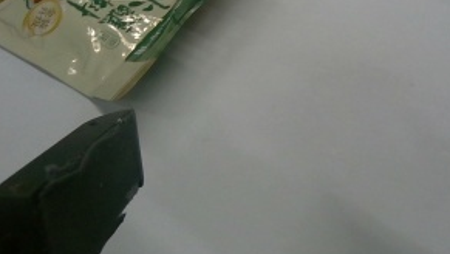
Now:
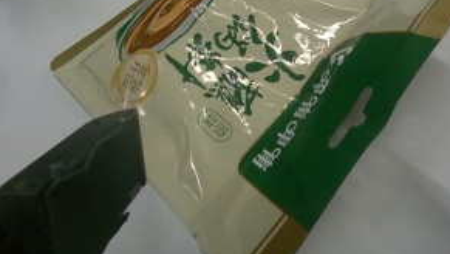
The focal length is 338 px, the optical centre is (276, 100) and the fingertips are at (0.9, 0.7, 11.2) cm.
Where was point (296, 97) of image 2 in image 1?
[163, 17]
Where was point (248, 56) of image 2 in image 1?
out of view
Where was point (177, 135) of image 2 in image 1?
[79, 49]
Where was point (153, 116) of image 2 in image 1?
[60, 41]
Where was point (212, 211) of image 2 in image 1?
[107, 82]
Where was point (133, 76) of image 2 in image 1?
[41, 17]
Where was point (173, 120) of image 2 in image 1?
[76, 41]
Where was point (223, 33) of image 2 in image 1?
out of view
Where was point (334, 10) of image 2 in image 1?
out of view
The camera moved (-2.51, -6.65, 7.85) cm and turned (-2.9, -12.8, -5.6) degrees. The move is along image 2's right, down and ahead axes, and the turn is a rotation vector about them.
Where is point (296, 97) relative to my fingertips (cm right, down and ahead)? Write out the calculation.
Match in image 1: (163, 17)
Lens distortion: small
With the camera's turn undone = (163, 17) rotated by (2.9, 12.8, 5.6) degrees = (250, -4)
Shift in y = -4 − 97 = -101 px
Pixels from centre = -4 − 100 = -104 px
Depth = (focal length × move down − pixels from centre × move ahead) / shift = (338 × (-6.65) − (-104) × 7.85) / (-101) = (-2247.7 − (-816.4)) / (-101) = -1431.3 / (-101) = 14.2 cm
Right of the camera = (x − centre x) × depth / focal length = (296 − 276) × 14.2 / 338 = 0.8 cm
Down from the camera = (y − centre y) × depth / focal length = (97 − 100) × 14.2 / 338 = -0.1 cm
Offset = (right, down, depth) − fingertips = (0.8, -0.1, 14.2) − (0.9, 0.7, 11.2) = (-0.1, -0.8, 3.0) cm
Between the fingers? no
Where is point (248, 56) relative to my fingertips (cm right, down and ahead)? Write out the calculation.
Match in image 1: out of view, so can't triangulate
Estimated depth ≈ 15.6 cm
Right of the camera = (x − centre x) × depth / focal length = (248 − 276) × 15.6 / 338 = -1.3 cm
Down from the camera = (y − centre y) × depth / focal length = (56 − 100) × 15.6 / 338 = -2.0 cm
Offset = (right, down, depth) − fingertips = (-1.3, -2.0, 15.6) − (0.9, 0.7, 11.2) = (-2.2, -2.7, 4.4) cm
Between the fingers? no
